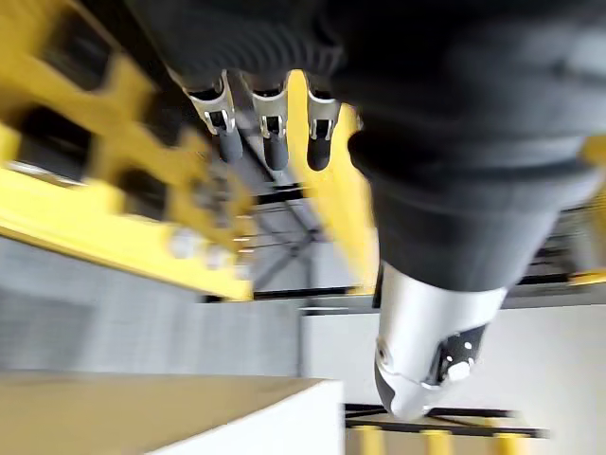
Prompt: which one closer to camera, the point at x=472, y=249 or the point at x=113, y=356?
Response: The point at x=472, y=249.

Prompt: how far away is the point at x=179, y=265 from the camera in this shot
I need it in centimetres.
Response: 75.4 cm.

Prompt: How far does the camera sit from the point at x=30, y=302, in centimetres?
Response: 61.6 cm.

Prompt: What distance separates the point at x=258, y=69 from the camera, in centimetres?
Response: 6.8 cm.

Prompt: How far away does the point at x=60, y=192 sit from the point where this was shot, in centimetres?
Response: 49.6 cm.

